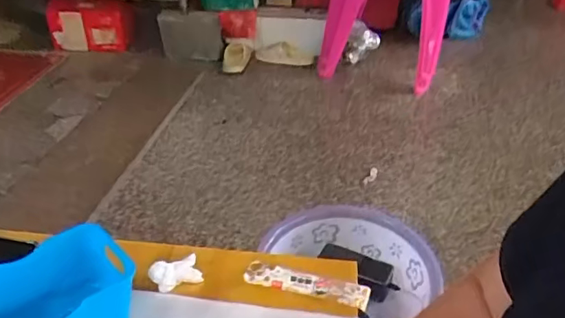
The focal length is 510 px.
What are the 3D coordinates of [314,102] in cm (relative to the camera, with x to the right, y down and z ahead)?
(11.6, -20.3, 184.1)

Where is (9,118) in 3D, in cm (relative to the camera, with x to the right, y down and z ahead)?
(-85.0, -12.5, 158.1)

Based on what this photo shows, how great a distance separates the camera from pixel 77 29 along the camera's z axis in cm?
204.5

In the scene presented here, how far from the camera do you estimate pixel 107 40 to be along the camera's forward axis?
2.095 m

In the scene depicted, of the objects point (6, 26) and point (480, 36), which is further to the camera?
point (480, 36)

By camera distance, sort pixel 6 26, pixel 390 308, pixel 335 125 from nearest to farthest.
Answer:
pixel 390 308 → pixel 335 125 → pixel 6 26

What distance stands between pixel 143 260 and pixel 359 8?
1629 mm

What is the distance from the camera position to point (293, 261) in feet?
1.891

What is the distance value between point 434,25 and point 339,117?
85.8cm

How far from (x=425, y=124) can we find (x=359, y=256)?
3.005 feet

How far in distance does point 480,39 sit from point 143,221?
188.1 centimetres

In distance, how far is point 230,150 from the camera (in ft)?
5.214

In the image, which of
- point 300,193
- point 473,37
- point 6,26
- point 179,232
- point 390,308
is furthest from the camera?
point 473,37

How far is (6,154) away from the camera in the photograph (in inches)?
57.75

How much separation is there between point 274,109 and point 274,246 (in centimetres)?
93.8

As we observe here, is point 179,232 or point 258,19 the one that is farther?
point 258,19

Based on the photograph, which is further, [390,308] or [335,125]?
[335,125]

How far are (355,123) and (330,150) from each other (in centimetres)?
16.4

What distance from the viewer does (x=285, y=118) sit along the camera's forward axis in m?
1.732

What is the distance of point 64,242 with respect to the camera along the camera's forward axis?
0.504 meters

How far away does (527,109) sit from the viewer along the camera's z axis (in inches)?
76.65

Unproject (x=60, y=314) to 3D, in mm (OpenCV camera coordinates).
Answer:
(-220, 154, 503)

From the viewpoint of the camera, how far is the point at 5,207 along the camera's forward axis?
54.26 inches
